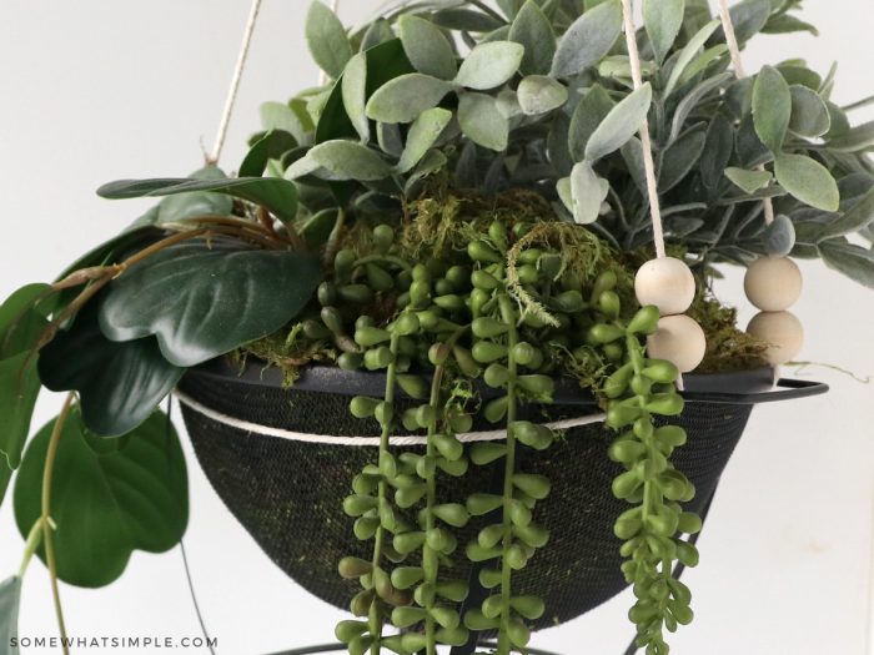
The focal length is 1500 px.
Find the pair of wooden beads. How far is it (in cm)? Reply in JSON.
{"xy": [672, 308], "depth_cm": 61.4}
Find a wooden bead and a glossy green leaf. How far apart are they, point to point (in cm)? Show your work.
Wooden bead: at (678, 342), depth ≈ 61.2 cm
Glossy green leaf: at (207, 297), depth ≈ 64.1 cm
Offset across the image ≈ 19.7 cm
Depth offset = 64.1 - 61.2 = 2.9 cm
Total distance = sqrt(offset across the image^2 + depth offset^2) = sqrt(19.7^2 + 2.9^2) = 19.9 cm
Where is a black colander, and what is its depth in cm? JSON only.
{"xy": [324, 470], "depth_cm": 66.3}
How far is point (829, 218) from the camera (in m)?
0.707
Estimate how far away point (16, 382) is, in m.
0.673
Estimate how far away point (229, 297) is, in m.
0.640
